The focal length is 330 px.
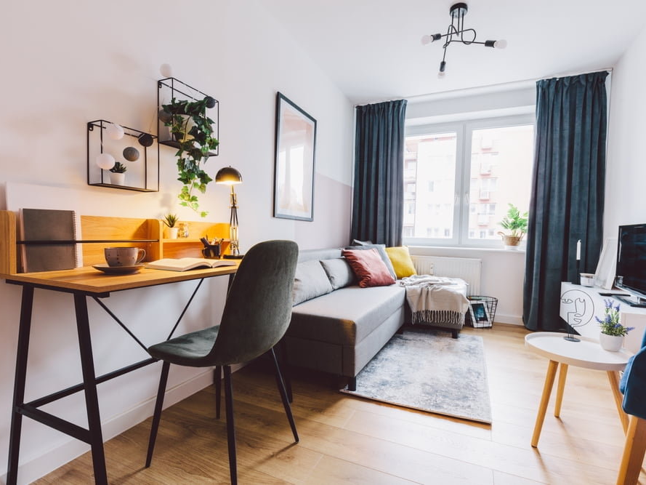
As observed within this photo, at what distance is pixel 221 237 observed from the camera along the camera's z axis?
206 cm

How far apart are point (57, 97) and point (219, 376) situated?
1.39 metres

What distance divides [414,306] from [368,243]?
1048mm

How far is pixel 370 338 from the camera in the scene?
84.5 inches

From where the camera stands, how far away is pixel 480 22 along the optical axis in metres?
2.46

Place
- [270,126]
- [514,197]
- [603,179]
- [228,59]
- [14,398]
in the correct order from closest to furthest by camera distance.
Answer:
[14,398] < [228,59] < [270,126] < [603,179] < [514,197]

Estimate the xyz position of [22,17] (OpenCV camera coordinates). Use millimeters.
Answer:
(-1066, -798, 1200)

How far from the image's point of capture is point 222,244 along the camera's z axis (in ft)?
6.39

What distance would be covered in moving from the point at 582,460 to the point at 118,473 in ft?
6.31

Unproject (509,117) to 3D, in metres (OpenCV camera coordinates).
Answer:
(2.19, -1.47, 3.74)

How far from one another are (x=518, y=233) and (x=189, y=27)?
3597mm

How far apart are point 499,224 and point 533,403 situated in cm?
238

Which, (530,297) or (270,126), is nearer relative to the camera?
(270,126)

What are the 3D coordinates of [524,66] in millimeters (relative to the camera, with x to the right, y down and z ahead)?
(1942, -1693, 3063)

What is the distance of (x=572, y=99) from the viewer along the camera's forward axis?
317 cm

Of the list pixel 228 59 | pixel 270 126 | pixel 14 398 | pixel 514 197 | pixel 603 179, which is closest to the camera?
pixel 14 398

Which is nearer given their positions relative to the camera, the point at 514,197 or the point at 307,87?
the point at 307,87

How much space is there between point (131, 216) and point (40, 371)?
2.32 feet

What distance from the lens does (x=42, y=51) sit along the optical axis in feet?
4.12

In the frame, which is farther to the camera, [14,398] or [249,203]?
[249,203]

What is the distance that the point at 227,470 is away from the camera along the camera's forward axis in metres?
1.33

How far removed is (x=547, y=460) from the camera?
1.37 meters

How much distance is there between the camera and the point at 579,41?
263 cm
